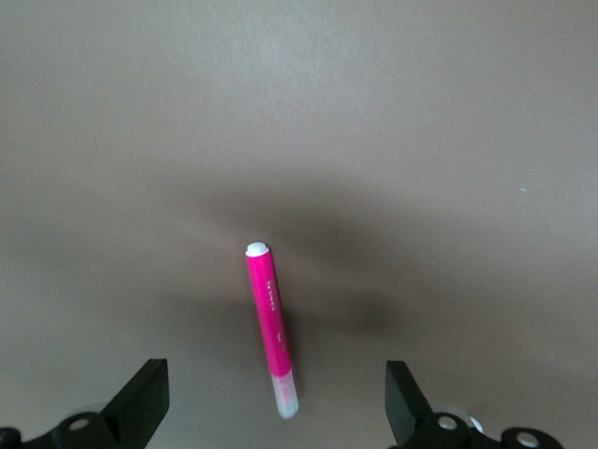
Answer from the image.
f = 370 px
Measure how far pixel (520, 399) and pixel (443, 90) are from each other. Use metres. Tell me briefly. Just about 0.232 meters.
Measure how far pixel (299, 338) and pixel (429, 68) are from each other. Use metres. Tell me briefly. Just about 0.195 meters.
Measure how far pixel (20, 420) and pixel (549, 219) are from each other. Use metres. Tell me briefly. Just about 0.418 meters.
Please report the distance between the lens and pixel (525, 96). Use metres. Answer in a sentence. It's roughly 0.218 meters from the lens.
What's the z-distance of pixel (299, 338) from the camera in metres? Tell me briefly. Around 0.264 meters.
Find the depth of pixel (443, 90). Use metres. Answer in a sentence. It's about 0.218 meters away.
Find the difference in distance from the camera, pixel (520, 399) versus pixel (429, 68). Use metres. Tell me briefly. Roughly 0.056 meters farther from the camera.
